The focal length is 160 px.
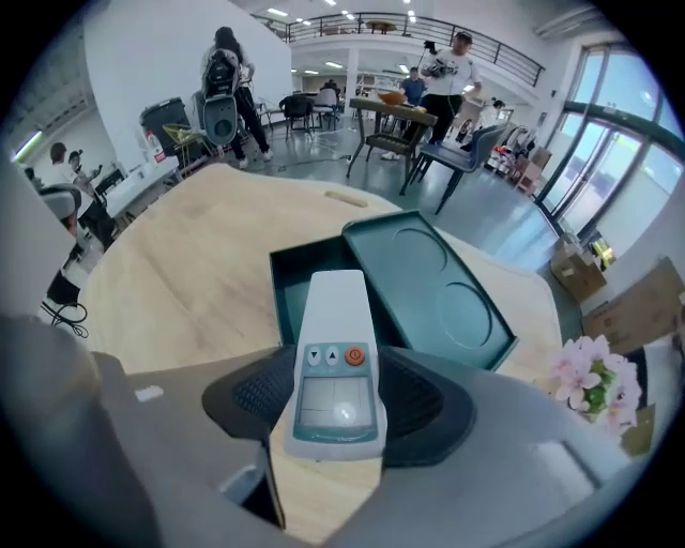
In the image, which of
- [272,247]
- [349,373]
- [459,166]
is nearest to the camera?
[349,373]

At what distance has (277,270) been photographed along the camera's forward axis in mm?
219

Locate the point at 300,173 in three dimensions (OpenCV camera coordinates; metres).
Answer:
(-0.382, -0.901, 1.364)

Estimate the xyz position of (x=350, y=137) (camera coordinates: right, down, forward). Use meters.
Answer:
(0.156, -2.197, 2.244)

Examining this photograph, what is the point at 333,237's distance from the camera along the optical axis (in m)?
0.221

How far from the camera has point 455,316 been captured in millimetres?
157

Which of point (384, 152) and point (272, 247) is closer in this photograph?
point (272, 247)

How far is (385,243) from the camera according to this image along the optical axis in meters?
0.209

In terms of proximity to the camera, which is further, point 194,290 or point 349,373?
point 194,290

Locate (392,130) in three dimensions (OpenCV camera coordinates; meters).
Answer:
(1.070, -2.939, 2.689)

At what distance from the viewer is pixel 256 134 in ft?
4.261

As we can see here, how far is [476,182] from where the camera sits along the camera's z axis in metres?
1.791

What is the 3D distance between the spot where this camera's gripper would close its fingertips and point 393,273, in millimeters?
114

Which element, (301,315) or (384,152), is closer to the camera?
(301,315)

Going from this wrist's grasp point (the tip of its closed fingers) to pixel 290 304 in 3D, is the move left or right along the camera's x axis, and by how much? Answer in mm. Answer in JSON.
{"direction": "left", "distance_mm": 65}

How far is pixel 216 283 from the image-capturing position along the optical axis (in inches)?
9.40

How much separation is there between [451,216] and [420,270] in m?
1.348

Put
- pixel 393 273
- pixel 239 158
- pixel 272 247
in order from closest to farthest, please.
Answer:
pixel 393 273
pixel 272 247
pixel 239 158

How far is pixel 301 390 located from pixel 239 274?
23.7 centimetres

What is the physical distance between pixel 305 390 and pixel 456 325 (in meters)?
0.164

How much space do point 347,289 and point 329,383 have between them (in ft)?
0.220

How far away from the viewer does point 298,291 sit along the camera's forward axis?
233 mm

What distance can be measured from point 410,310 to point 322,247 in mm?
142

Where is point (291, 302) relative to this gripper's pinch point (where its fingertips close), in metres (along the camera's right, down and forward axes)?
(-0.064, -0.007, 0.117)

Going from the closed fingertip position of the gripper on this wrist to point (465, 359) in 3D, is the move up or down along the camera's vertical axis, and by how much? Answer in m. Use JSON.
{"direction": "down", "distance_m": 0.040}

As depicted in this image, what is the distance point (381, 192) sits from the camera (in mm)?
1242
